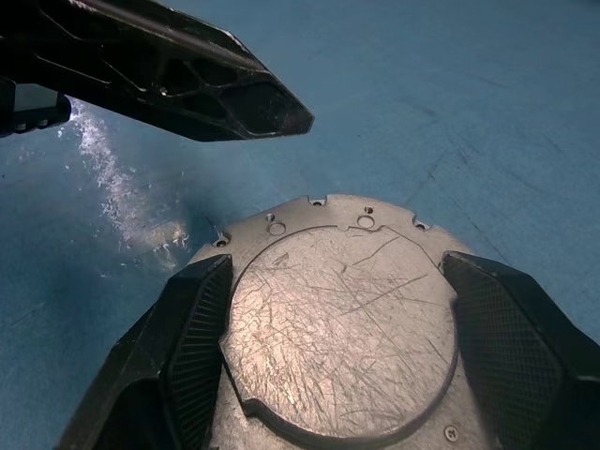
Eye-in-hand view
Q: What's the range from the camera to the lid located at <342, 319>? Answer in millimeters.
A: 90 millimeters
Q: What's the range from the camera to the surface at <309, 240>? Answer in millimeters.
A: 106 millimeters
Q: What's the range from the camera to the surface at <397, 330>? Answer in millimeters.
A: 89 millimeters
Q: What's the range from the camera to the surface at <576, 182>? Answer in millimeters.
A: 190 millimeters
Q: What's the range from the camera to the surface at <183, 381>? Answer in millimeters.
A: 66 millimeters
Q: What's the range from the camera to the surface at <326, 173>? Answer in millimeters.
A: 192 millimeters
